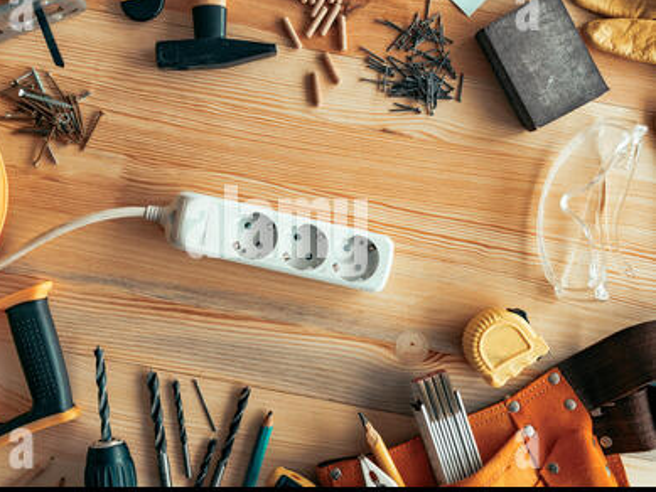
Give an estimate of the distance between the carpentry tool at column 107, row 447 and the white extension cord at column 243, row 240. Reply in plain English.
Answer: I get 199 mm.
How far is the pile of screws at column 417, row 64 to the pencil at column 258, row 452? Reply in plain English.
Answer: Roughly 351 mm.
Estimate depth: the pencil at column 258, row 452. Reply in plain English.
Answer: Depth: 688 mm.
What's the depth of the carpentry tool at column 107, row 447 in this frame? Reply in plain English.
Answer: 662 mm.
